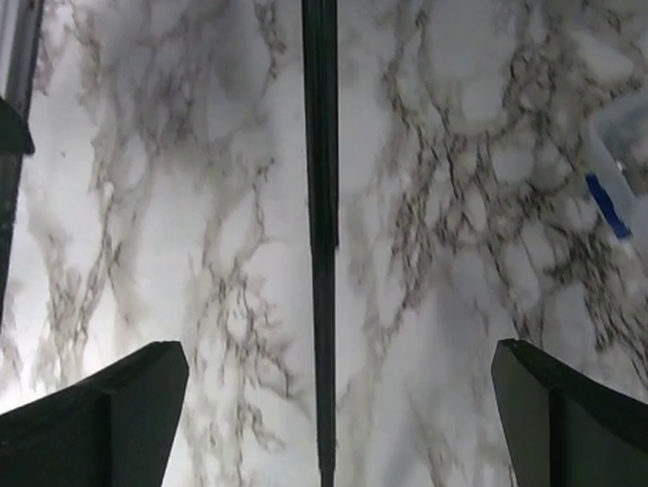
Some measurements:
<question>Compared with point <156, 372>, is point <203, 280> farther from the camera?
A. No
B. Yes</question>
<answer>B</answer>
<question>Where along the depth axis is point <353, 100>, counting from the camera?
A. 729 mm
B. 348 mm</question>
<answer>B</answer>
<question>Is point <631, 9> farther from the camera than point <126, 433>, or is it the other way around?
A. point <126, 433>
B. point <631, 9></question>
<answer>B</answer>
